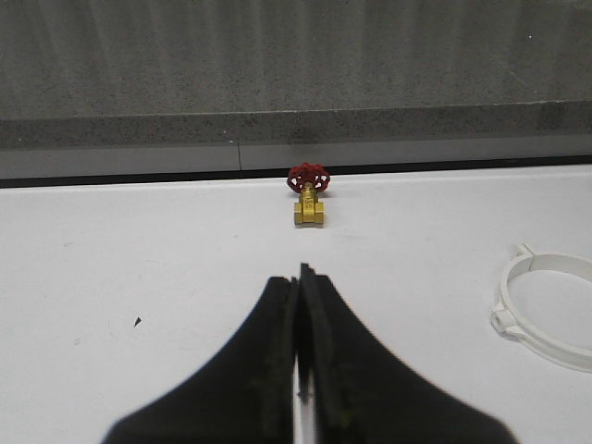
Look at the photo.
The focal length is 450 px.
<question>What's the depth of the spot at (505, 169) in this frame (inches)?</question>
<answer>23.5 in</answer>
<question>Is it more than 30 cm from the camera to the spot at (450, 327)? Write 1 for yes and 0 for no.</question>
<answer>1</answer>
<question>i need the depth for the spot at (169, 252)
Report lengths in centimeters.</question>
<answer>49.2 cm</answer>
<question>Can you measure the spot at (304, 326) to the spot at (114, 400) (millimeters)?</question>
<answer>311 mm</answer>
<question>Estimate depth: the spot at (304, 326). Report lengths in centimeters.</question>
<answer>11.1 cm</answer>
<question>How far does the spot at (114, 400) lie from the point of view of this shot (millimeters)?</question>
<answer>357 mm</answer>
